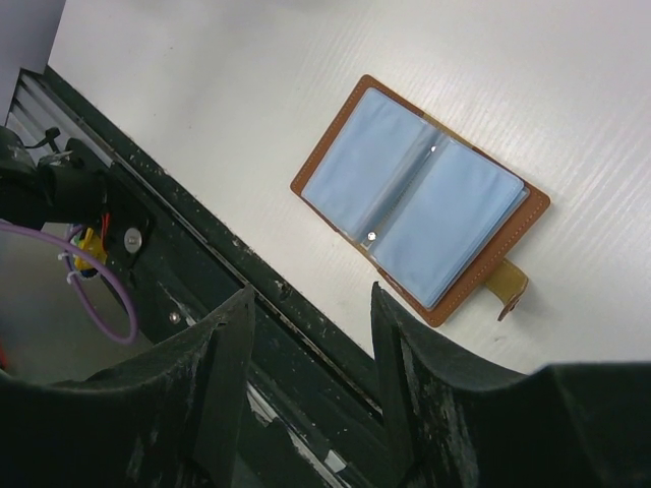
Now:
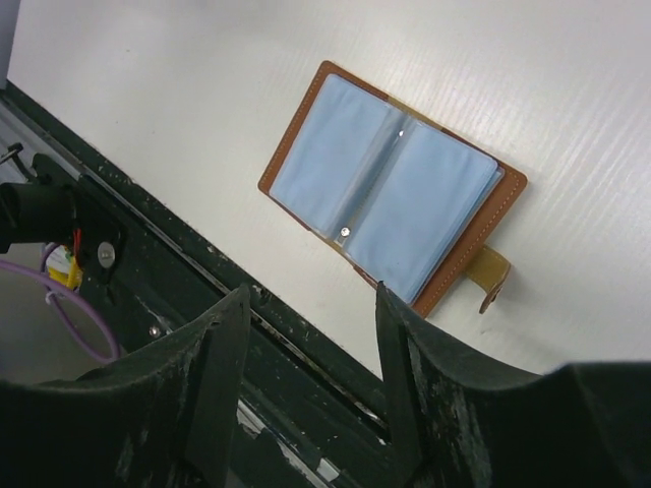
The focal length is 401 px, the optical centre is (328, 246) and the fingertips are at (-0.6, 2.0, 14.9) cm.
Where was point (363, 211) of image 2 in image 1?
[391, 219]
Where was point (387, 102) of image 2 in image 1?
[422, 118]
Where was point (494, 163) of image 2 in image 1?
[521, 183]
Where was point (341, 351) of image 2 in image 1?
[357, 348]
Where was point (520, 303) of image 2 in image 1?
[535, 315]
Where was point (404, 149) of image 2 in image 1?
[435, 164]
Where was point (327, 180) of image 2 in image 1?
[358, 186]
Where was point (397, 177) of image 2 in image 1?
[427, 189]
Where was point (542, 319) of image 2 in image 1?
[555, 332]
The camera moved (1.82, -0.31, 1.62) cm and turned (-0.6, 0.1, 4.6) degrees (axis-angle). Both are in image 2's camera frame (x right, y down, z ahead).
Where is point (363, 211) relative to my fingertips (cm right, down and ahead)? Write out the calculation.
Same point in image 1: (391, 219)
Lens distortion: small
Corrected for the turn = (391, 219) rotated by (0.6, -0.1, -4.6) degrees = (388, 210)
Parallax in x = 388 - 363 = 25 px
Pixels from centre = 388 - 328 = 60 px
Depth = (focal length * move right - pixels from centre * move ahead) / parallax = (401 * 1.82 - 60 * 1.62) / 25 = (729.82 - 97.2) / 25 = 632.62 / 25 = 25.3 cm
Right of the camera = (x - centre x) * depth / focal length = (363 - 328) * 25.3 / 401 = 2.2 cm
Down from the camera = (y - centre y) * depth / focal length = (211 - 246) * 25.3 / 401 = -2.2 cm
From the fingertips = (right, down, depth) - fingertips = (2.2, -2.2, 25.3) - (-0.6, 2.0, 14.9) = (2.8, -4.2, 10.4) cm
Between the fingers? no
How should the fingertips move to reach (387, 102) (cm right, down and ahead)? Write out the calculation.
Same point in image 1: (422, 118)
Lens distortion: small
Corrected for the turn = (422, 118) rotated by (0.6, -0.1, -4.6) degrees = (411, 106)
Parallax in x = 411 - 387 = 24 px
Pixels from centre = 411 - 328 = 83 px
Depth = (focal length * move right - pixels from centre * move ahead) / parallax = (401 * 1.82 - 83 * 1.62) / 24 = (729.82 - 134.46) / 24 = 595.36 / 24 = 24.8 cm
Right of the camera = (x - centre x) * depth / focal length = (387 - 328) * 24.8 / 401 = 3.6 cm
Down from the camera = (y - centre y) * depth / focal length = (102 - 246) * 24.8 / 401 = -8.9 cm
From the fingertips = (right, down, depth) - fingertips = (3.6, -8.9, 24.8) - (-0.6, 2.0, 14.9) = (4.2, -10.9, 9.9) cm
Between the fingers? no
